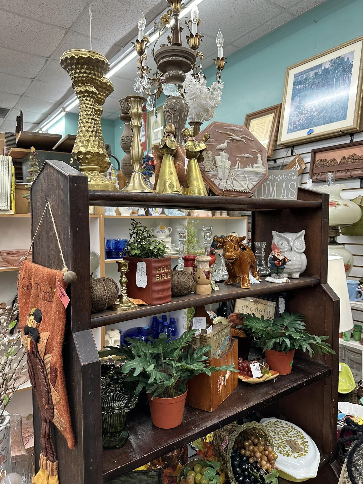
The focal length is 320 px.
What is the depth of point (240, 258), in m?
1.315
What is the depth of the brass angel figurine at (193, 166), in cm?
112.8
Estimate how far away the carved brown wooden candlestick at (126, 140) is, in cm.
127.6
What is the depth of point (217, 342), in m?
1.197
